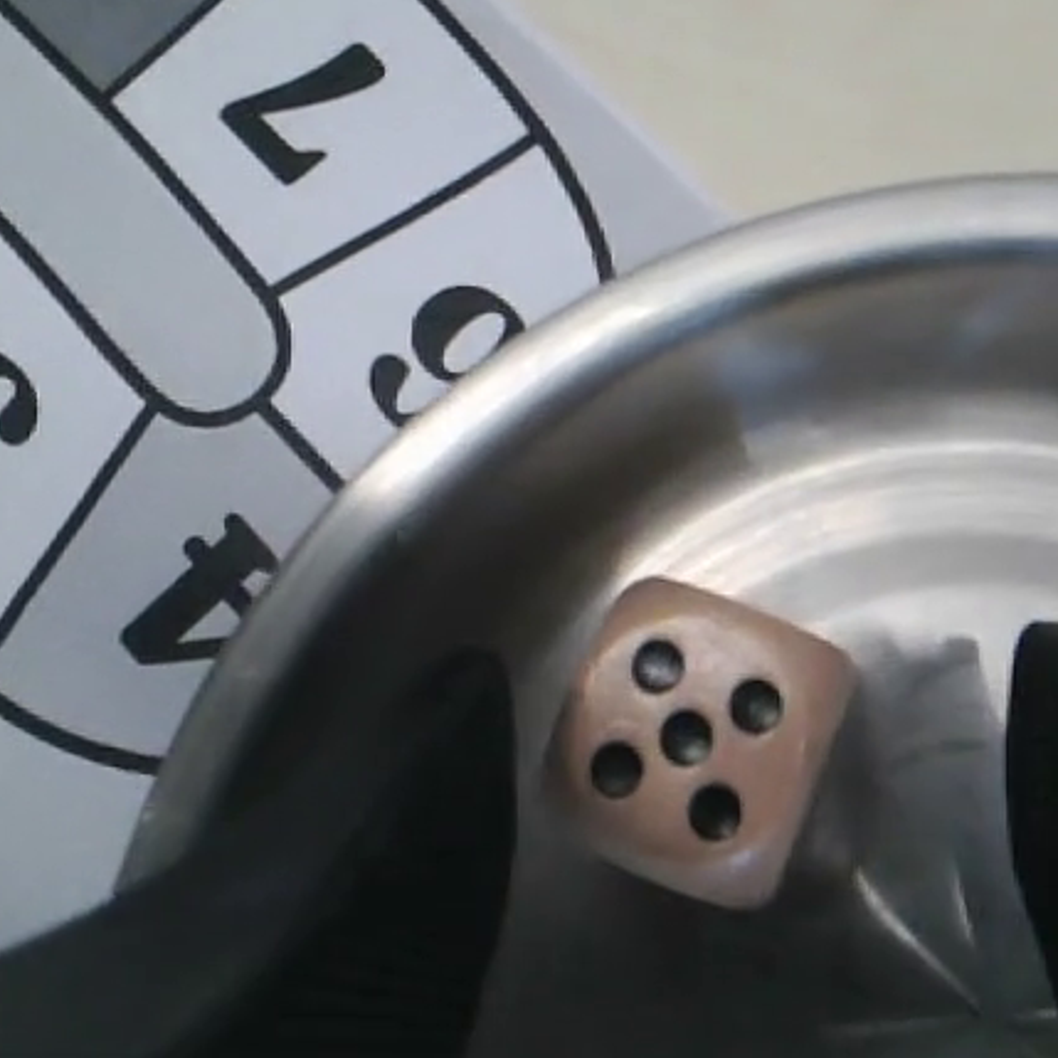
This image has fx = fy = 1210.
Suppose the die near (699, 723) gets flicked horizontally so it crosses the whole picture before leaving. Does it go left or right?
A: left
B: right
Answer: A
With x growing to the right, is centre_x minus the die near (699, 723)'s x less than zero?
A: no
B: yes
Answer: B
